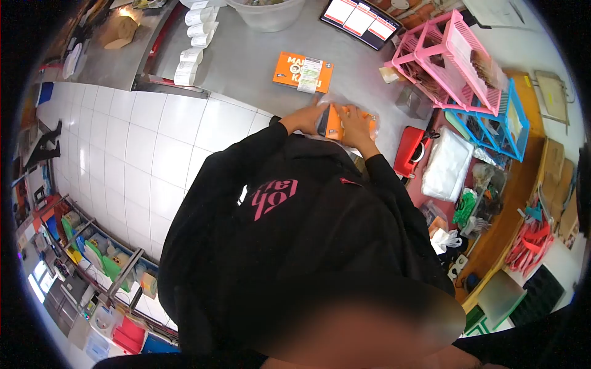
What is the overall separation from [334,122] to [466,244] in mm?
1170

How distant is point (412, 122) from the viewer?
64.3cm

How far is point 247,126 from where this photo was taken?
4.378ft

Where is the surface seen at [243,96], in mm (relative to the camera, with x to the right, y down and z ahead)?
(-198, -310, 554)

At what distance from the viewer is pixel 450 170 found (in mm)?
678

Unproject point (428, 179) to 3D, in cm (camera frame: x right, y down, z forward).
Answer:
(53.9, -4.4, 68.0)

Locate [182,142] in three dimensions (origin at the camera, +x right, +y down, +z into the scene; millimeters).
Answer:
(-991, -387, 1293)

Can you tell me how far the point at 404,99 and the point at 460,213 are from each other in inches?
28.43

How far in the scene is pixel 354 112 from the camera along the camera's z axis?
0.520 metres

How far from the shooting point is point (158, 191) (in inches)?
57.35

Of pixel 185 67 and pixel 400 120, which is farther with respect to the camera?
pixel 400 120

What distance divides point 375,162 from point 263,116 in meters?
1.093

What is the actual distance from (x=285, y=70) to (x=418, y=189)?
708 mm

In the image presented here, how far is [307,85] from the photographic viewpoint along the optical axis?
0.521 meters

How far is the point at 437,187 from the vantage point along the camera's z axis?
69.7cm

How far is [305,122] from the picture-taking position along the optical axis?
460mm

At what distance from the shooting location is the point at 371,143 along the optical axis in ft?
1.610

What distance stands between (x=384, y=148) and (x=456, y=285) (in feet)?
3.406

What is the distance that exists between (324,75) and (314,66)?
46 mm
